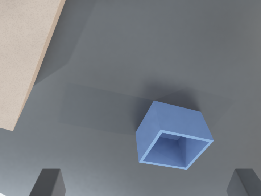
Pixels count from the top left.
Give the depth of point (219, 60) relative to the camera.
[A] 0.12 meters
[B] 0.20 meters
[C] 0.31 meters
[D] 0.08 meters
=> [C]
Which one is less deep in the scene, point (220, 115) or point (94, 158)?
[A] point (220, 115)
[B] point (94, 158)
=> [A]
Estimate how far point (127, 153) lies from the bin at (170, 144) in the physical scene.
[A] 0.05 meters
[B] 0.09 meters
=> [B]
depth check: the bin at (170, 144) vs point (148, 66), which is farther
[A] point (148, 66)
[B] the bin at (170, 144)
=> [B]
